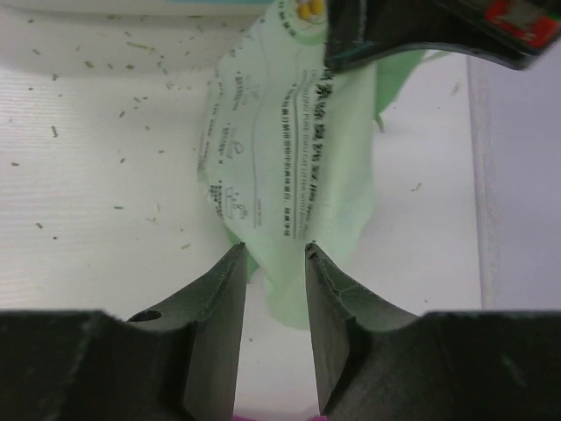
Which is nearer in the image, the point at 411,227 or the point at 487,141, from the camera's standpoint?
the point at 411,227

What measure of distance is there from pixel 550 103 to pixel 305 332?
18.47 inches

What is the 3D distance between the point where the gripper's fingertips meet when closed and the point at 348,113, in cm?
9.7

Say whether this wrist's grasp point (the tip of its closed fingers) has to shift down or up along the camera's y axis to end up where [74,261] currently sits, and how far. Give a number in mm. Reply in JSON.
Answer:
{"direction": "down", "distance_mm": 28}

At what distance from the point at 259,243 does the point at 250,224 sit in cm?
1.5

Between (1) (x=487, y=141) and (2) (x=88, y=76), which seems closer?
(2) (x=88, y=76)

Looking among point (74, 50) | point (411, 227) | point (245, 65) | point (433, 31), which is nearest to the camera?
point (433, 31)

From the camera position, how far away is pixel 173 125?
345 mm

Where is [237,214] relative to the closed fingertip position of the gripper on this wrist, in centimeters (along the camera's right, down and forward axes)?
(-3.1, -1.5, 10.8)

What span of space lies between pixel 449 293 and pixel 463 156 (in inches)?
8.89

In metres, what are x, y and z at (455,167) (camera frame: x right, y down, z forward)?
(0.286, -0.073, 0.555)

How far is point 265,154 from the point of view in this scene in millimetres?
243

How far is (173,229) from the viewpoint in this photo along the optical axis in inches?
13.50

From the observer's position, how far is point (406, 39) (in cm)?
15.8

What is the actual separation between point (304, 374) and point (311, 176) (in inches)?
11.59

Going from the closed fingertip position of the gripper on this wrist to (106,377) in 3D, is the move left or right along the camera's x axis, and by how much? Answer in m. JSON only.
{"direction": "left", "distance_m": 0.016}

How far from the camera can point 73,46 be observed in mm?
305

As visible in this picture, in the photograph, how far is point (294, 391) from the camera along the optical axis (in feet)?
1.327

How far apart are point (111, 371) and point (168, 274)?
0.321 metres

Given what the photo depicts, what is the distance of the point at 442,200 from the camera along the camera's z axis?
0.537 meters

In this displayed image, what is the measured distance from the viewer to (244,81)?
0.270 m

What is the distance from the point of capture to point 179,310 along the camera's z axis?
79 millimetres

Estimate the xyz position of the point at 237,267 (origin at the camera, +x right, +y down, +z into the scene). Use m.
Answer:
(-0.015, 0.019, 0.118)

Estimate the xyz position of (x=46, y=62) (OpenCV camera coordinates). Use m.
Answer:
(-0.204, -0.130, 0.296)

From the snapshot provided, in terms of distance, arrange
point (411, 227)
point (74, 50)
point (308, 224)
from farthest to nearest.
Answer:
point (411, 227), point (74, 50), point (308, 224)

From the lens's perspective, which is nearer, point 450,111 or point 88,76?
point 88,76

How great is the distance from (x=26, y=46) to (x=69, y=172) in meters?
0.110
